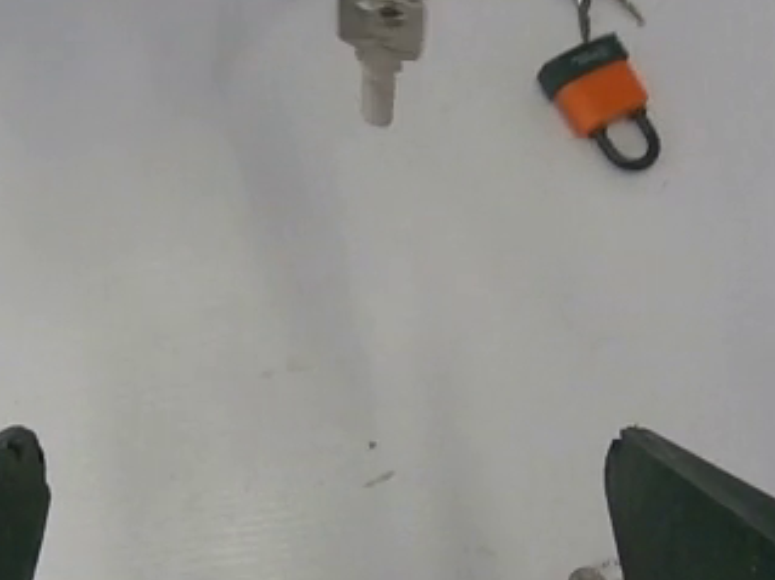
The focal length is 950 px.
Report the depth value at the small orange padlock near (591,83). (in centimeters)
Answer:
Estimated at 48.6 centimeters.
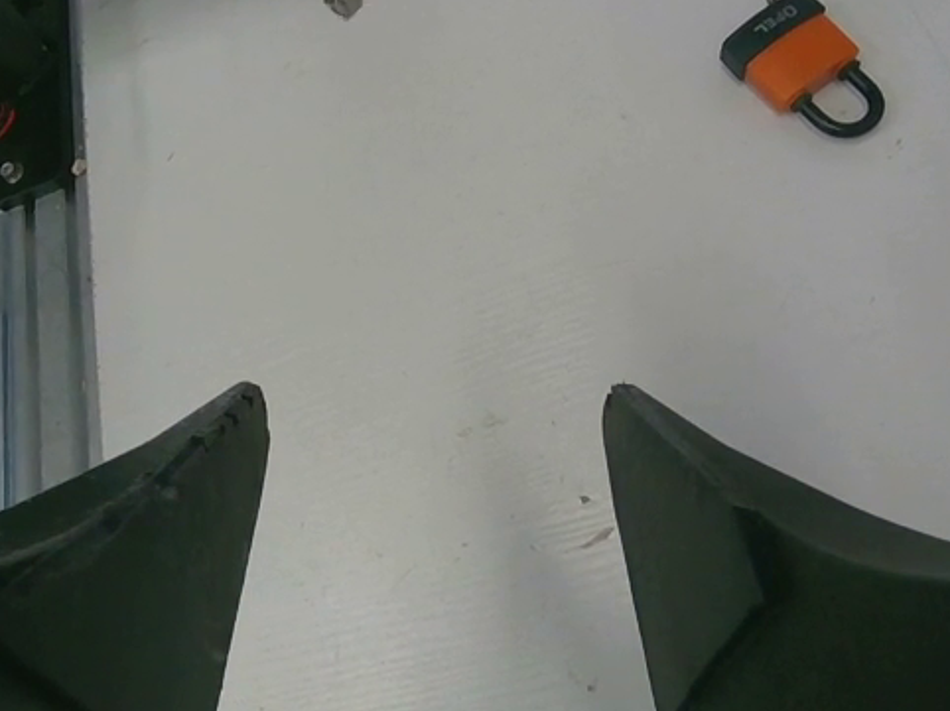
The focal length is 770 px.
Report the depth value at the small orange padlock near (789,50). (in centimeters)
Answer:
Estimated at 34.1 centimeters.
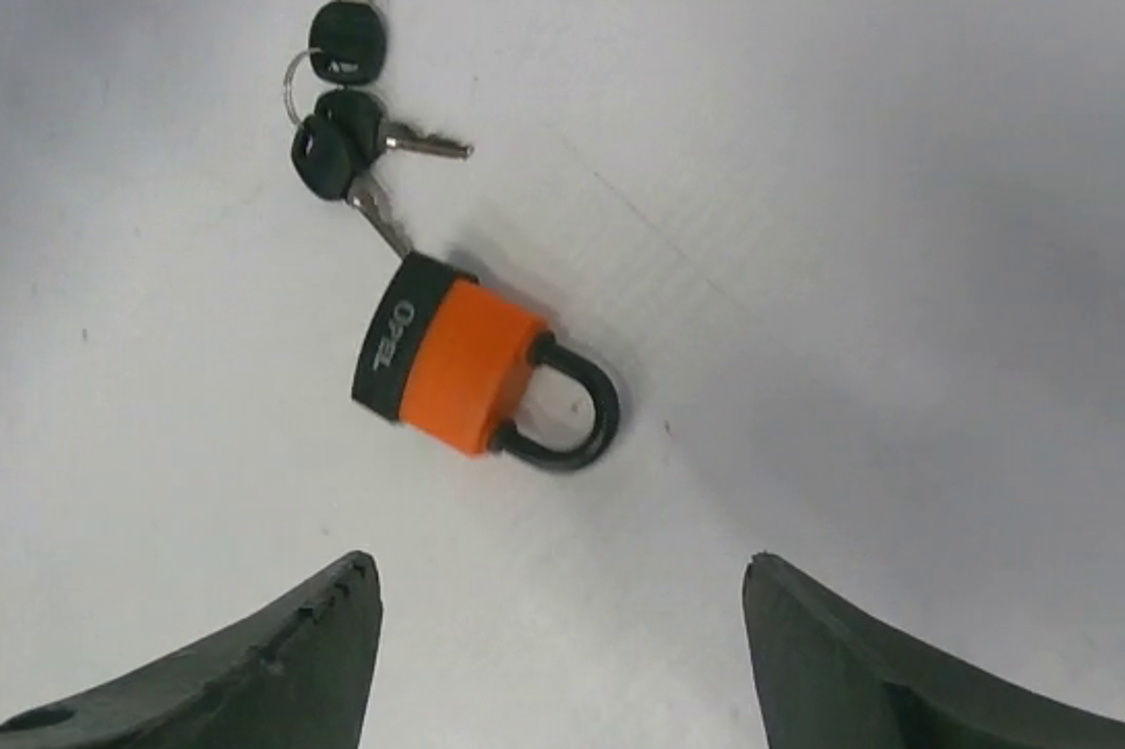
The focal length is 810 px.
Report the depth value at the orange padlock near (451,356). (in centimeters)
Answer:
Estimated at 20.8 centimeters.
